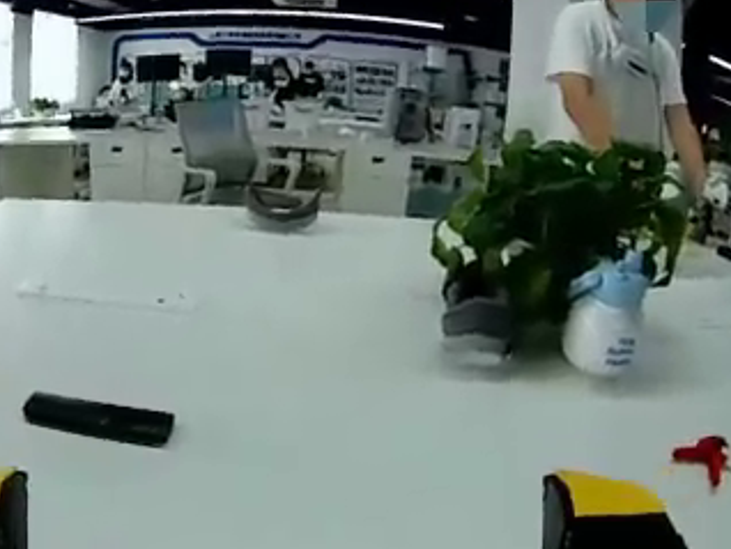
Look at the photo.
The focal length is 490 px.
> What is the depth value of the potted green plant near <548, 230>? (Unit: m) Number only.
0.560
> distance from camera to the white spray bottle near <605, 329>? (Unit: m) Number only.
0.536
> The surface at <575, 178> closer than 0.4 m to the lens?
no
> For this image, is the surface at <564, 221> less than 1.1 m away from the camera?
yes
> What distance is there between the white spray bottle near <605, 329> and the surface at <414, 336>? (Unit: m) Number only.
0.250
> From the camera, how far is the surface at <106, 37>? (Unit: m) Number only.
5.007
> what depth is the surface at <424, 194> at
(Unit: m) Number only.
3.144
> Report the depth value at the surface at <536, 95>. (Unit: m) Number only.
2.919
